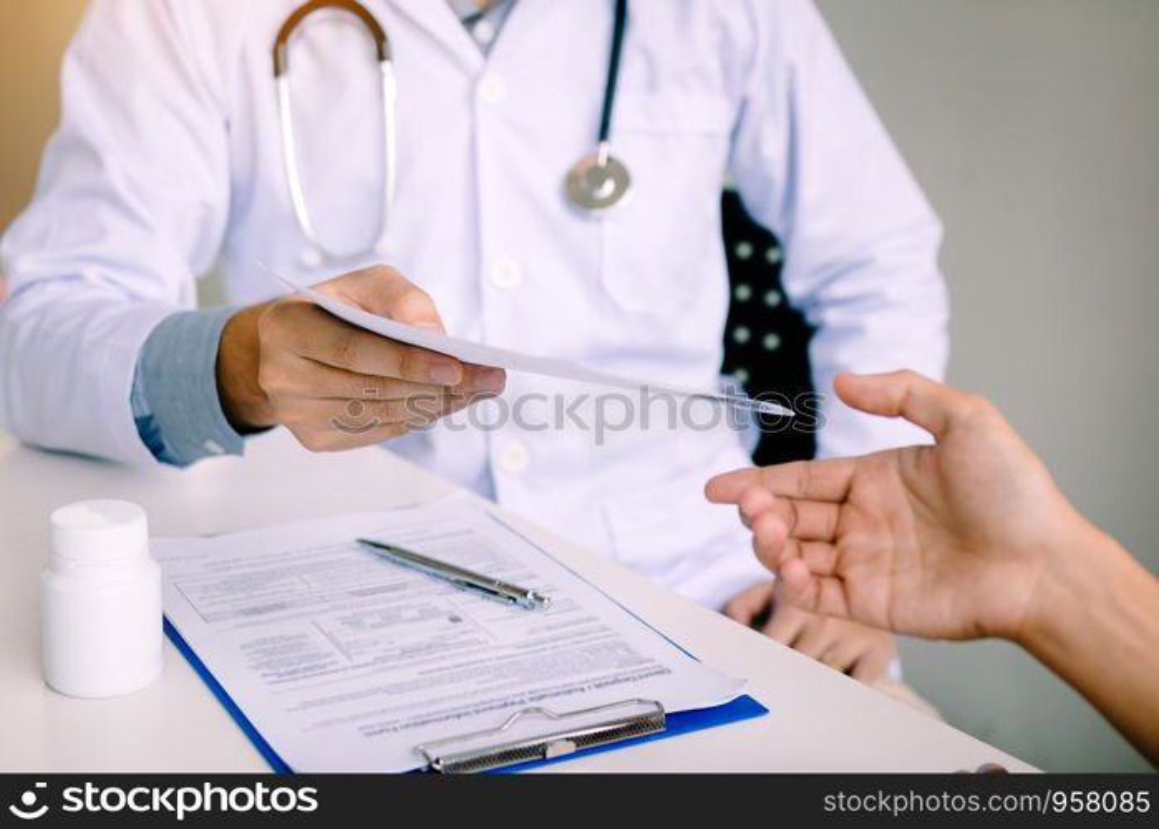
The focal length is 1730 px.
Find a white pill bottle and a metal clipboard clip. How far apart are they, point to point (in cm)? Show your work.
White pill bottle: at (101, 601), depth ≈ 72.5 cm
Metal clipboard clip: at (541, 743), depth ≈ 69.8 cm
Difference across the image ≈ 19.3 cm
Depth difference = 72.5 - 69.8 = 2.7 cm
Straight-line distance = sqrt(difference across the image^2 + depth difference^2) = sqrt(19.3^2 + 2.7^2) = 19.5 cm
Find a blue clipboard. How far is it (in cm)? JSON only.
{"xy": [672, 723], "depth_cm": 73.6}
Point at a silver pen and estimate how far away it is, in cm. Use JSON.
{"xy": [460, 576], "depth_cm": 85.8}
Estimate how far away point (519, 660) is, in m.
0.778
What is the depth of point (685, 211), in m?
1.296
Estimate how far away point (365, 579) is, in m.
0.861
